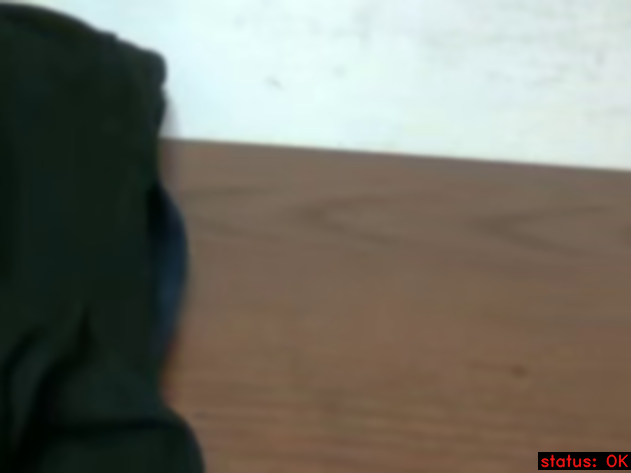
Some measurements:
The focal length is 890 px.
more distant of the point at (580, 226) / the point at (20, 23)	The point at (580, 226).
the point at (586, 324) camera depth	44.5 cm.
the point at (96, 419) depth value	30.6 cm.
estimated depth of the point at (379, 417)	36.9 cm.
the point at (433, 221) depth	53.6 cm.
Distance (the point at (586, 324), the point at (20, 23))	32.1 cm.
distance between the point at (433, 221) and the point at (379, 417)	19.3 cm.
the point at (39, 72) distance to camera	43.3 cm.
